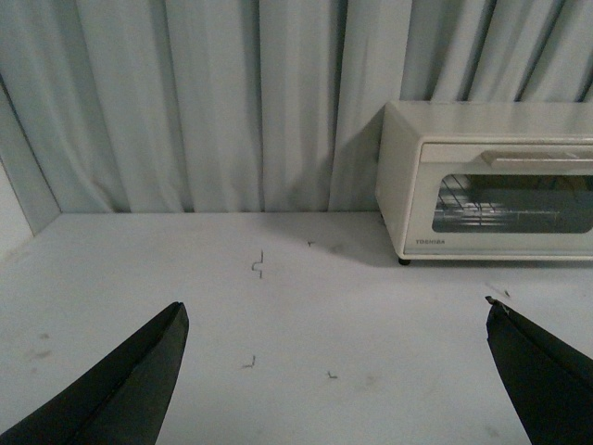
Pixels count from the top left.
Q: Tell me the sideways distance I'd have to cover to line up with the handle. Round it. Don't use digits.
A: Right: twenty-three centimetres
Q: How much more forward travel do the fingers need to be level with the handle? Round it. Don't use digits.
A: Thirty-three centimetres
